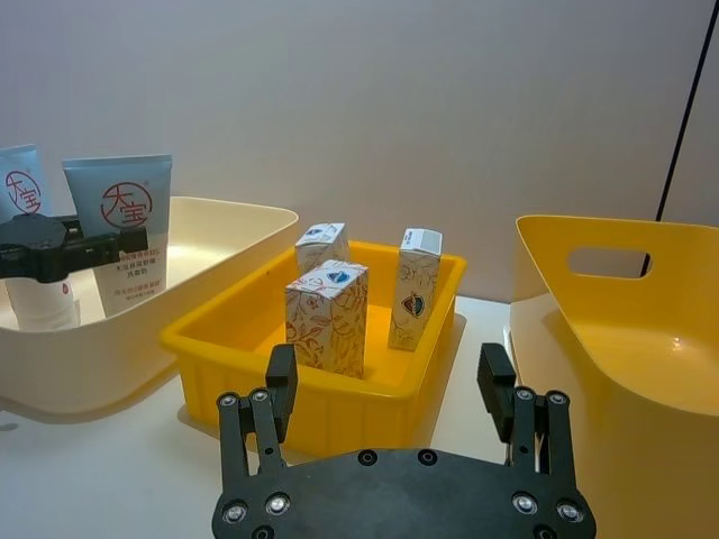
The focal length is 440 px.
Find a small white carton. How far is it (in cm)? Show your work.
Pixel: (420, 249)
Endpoints: (407, 350), (423, 229)
Span in the image = √((423 − 407)² + (350 − 229)²) = 122 px
Actual span ≈ 11.2 cm
Distance from the camera = focal length × actual span / span in the image = 440 × 11.2 / 122 = 40.4 cm
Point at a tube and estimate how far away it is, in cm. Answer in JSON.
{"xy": [120, 193], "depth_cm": 33.9}
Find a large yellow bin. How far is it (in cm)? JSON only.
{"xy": [630, 345], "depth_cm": 43.7}
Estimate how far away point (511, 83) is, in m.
0.435
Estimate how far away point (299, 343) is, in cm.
30.9
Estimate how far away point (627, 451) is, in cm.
18.8
